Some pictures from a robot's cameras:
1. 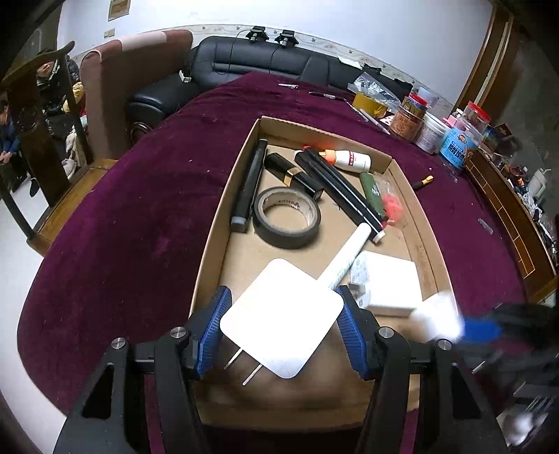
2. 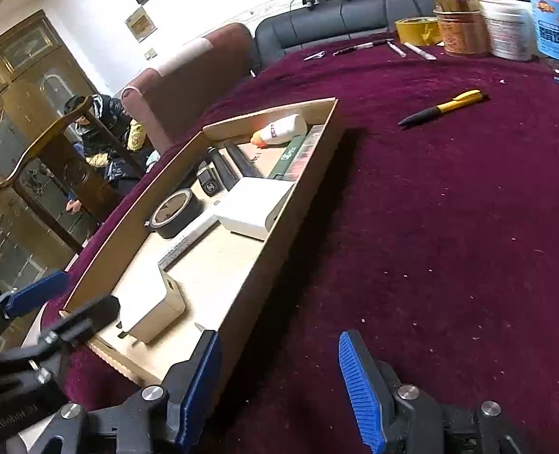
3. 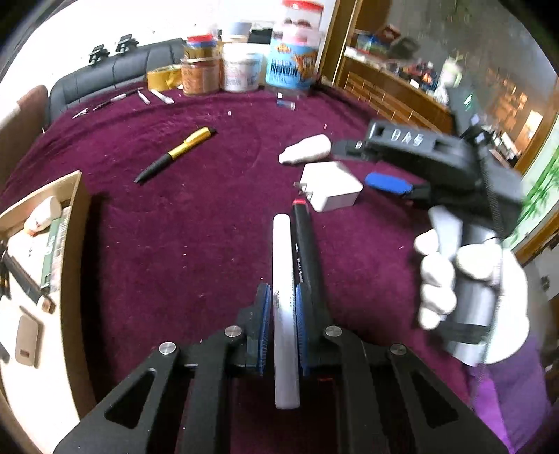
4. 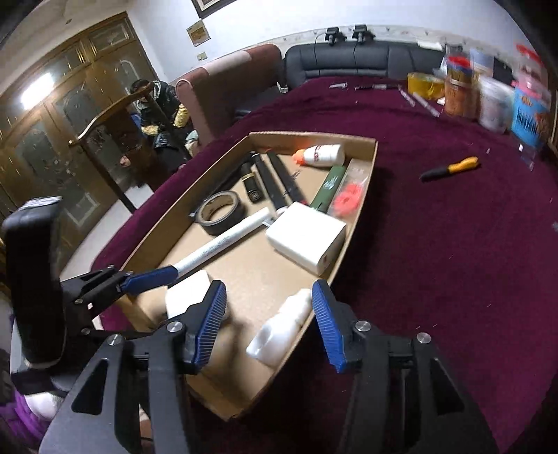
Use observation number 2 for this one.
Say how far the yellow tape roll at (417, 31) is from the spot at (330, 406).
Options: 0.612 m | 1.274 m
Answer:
0.612 m
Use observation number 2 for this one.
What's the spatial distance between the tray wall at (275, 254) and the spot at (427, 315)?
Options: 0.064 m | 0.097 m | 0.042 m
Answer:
0.097 m
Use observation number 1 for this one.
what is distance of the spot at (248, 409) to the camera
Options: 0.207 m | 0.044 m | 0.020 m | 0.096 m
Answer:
0.096 m
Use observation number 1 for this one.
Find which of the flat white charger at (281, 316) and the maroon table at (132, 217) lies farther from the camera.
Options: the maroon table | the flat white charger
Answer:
the maroon table
